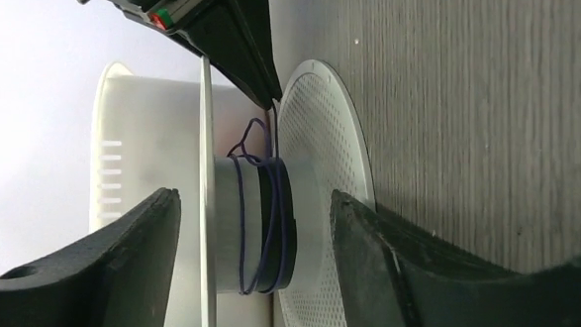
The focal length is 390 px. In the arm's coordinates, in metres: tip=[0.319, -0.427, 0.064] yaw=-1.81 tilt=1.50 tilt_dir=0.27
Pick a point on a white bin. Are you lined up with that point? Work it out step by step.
White bin: pixel (144, 148)
Where the gripper would land if lowered vertically: (370, 197)
Error right in the image ≈ -0.181 m
Error up in the image ≈ 0.051 m
Image right, in the arm's axes = (cos(yaw), sin(yaw)) = (cos(-1.81), sin(-1.81)) = (-0.237, -0.972)
Image up, in the arm's axes = (-sin(yaw), cos(yaw)) = (0.972, -0.237)
Move = error right · image right + error up · image up = -0.181 · (-0.237, -0.972) + 0.051 · (0.972, -0.237) = (0.092, 0.164) m
Goal = tip + move = (0.319, -0.427) + (0.092, 0.164) = (0.411, -0.263) m
Distance to move = √(0.092² + 0.164²) = 0.188 m
Lined up (within 0.02 m)? 0.188 ≥ 0.02, so no
